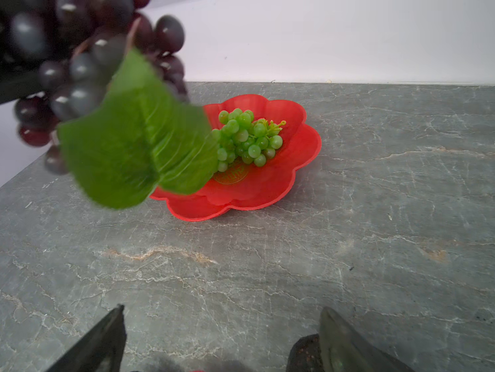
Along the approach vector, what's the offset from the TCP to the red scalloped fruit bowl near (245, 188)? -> 23.1 centimetres
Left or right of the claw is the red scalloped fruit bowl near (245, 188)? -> right
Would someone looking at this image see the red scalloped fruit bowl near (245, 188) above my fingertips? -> yes
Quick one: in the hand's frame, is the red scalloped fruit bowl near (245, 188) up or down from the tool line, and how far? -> 5.4 centimetres down
